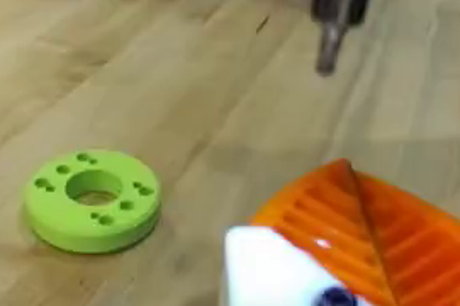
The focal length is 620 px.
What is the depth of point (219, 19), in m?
0.695
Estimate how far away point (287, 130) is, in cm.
52.2
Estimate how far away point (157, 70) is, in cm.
58.9
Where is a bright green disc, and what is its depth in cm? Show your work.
Position in the image: (90, 194)
Edge pixels: (24, 201), (158, 201)
Span in pixels = 158 - 24 = 134 px
Physical span ~ 8.6 cm
Distance from the camera = focal length * physical span / span in pixels = 620 * 8.6 / 134 = 39.8 cm
